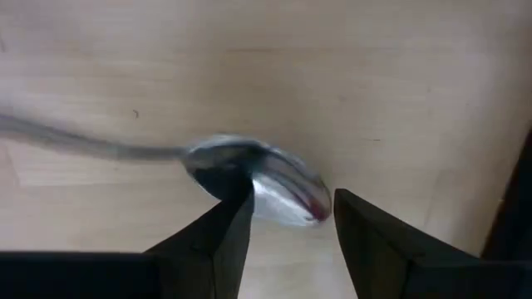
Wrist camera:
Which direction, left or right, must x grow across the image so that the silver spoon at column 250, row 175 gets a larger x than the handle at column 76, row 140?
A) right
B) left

A)

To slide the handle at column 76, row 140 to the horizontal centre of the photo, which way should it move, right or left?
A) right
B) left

A)

